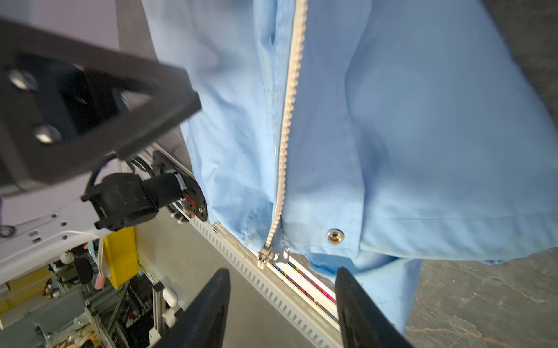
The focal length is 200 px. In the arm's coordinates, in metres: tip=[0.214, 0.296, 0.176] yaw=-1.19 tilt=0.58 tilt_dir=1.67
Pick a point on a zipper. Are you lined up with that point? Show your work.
Zipper: at (266, 255)
Spot straight below the gripper: (317, 227)
Offset right in the image: about -0.022 m
Offset up in the image: about -0.011 m
Image right, in the arm's axes = (cos(yaw), sin(yaw)) = (cos(-1.19), sin(-1.19)) = (0.372, -0.928)
Image up, in the arm's axes = (-sin(yaw), cos(yaw)) = (0.928, 0.372)
Move = offset right * image right + offset up * image up = -0.022 * (0.372, -0.928) + (-0.011) * (0.928, 0.372) = (-0.018, 0.016) m
Goal = tip + move = (0.214, 0.296) + (-0.018, 0.016) = (0.196, 0.312) m
Length of the move = sqrt((-0.018)^2 + 0.016^2) = 0.024 m
Lined up (within 0.02 m)? 0.024 >= 0.02, so no
